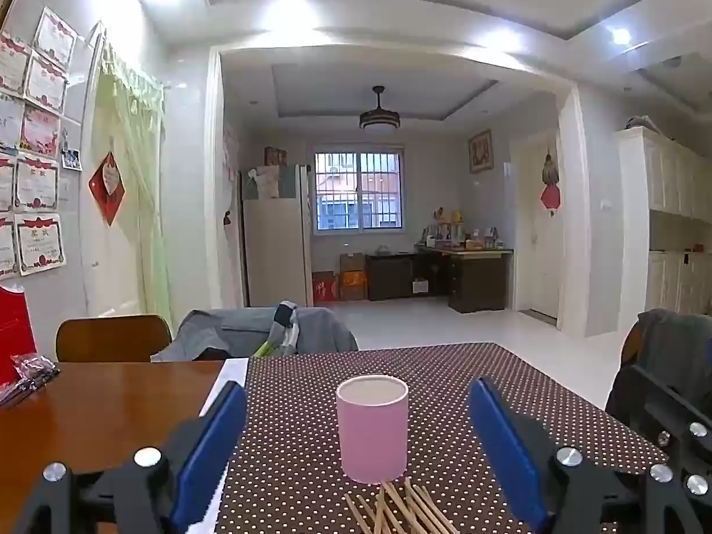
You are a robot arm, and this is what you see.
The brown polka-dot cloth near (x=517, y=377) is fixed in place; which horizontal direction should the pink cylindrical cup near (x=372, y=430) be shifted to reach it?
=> right
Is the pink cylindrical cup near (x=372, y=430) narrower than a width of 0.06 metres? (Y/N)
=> N
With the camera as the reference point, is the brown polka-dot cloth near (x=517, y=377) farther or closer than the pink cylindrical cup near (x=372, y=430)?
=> farther
